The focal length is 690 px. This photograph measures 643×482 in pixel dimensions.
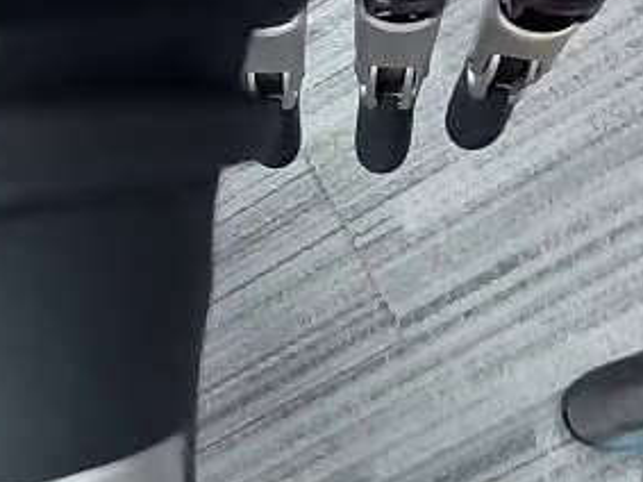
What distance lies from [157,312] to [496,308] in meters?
0.569

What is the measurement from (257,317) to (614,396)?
303mm

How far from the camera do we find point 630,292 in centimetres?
58.0

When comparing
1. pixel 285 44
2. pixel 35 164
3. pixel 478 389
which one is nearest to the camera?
pixel 35 164

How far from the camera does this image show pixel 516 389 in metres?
0.577

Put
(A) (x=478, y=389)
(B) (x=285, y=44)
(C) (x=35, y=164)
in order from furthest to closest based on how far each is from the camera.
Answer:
(A) (x=478, y=389)
(B) (x=285, y=44)
(C) (x=35, y=164)

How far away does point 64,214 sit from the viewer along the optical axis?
1.79 inches

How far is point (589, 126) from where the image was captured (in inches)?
24.28

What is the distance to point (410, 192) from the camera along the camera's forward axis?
633mm

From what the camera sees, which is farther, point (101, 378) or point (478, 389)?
point (478, 389)

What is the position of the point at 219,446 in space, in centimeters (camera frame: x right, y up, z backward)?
(-9.4, -18.8, -60.9)

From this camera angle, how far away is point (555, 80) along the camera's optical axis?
24.85 inches

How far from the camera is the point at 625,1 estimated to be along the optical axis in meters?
0.636

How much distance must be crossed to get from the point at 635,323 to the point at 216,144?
1.926 ft

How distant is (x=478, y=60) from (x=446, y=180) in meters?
0.478

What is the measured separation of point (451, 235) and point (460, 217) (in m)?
0.018

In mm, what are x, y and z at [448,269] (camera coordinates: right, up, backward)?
(109, -26, -610)

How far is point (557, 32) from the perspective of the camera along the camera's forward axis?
0.457 ft

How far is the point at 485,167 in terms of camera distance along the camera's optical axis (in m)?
0.625

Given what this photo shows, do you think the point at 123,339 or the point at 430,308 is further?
the point at 430,308

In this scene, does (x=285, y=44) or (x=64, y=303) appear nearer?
(x=64, y=303)

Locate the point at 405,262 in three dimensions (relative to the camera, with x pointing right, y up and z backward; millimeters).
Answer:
(73, -20, -618)

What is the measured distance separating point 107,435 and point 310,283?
0.580 metres
